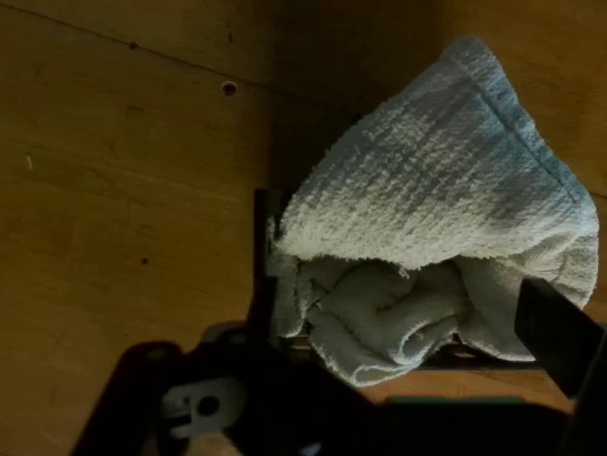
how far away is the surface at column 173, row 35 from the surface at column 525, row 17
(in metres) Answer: 0.241 metres.
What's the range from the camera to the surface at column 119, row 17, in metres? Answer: 0.312 metres.
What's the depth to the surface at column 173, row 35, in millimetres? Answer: 314 millimetres.
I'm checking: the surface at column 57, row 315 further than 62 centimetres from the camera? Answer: No.
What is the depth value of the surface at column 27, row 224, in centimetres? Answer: 32.2 centimetres.
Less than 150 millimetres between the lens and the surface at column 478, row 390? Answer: No.
